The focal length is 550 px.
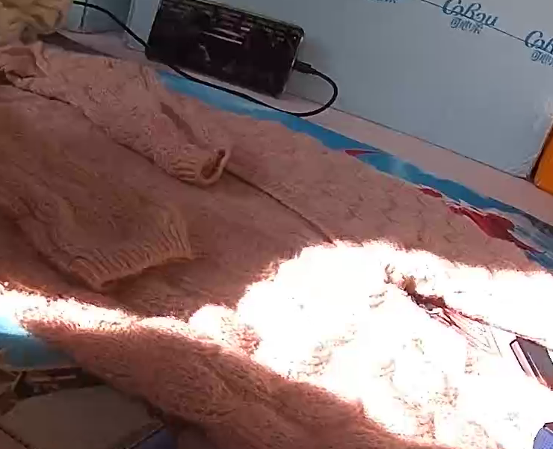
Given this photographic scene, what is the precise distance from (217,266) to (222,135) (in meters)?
0.144

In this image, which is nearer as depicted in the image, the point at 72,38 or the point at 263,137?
the point at 263,137

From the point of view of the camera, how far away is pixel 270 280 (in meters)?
0.236

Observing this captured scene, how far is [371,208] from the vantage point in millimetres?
325

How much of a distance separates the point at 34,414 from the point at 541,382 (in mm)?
212

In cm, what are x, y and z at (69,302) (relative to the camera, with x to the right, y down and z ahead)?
(-7.4, 2.6, 18.8)

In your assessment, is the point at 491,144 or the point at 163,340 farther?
the point at 491,144

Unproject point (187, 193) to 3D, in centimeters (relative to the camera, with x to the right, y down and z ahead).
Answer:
(-4.6, -1.6, 28.9)

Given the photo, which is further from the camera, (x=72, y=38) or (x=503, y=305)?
(x=72, y=38)

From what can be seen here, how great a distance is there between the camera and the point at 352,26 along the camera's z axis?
0.524m

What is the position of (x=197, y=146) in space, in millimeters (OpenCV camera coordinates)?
(-45, -45, 316)

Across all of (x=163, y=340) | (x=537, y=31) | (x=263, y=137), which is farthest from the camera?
(x=537, y=31)

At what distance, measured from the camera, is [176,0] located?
54.6 cm

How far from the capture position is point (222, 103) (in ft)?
1.562

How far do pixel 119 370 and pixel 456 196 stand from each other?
32.9 cm

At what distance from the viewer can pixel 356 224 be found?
302mm

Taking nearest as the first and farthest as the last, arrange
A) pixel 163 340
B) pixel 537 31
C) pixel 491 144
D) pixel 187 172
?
pixel 163 340, pixel 187 172, pixel 537 31, pixel 491 144

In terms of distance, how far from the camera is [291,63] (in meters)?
0.529

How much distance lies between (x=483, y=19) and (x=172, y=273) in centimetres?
42.2

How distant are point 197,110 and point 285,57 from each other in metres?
0.176

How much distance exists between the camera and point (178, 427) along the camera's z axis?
163 millimetres

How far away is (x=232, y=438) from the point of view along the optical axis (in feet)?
0.517

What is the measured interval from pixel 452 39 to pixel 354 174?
23.6 centimetres
